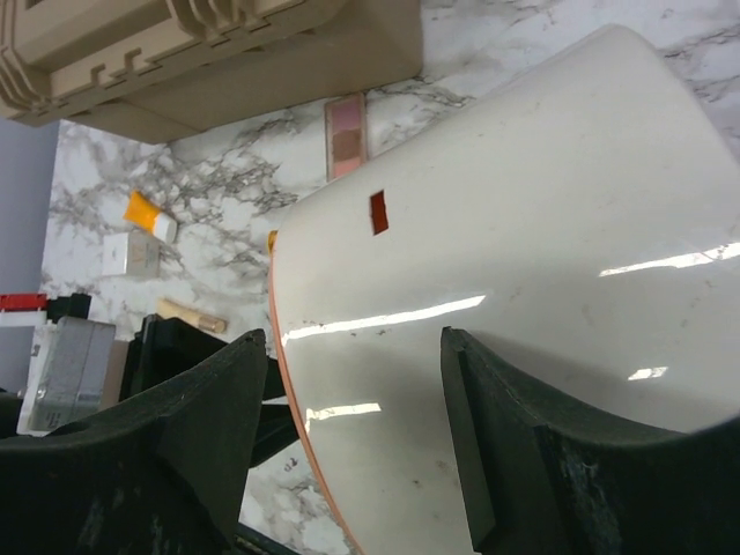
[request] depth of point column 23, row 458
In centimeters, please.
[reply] 4.6 cm
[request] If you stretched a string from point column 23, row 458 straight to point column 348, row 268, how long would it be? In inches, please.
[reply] 5.4 in
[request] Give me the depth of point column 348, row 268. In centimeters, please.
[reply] 17.9 cm
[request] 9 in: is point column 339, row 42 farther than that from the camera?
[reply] Yes
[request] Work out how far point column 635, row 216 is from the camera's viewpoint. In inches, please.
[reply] 5.1 in
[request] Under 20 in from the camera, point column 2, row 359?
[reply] No
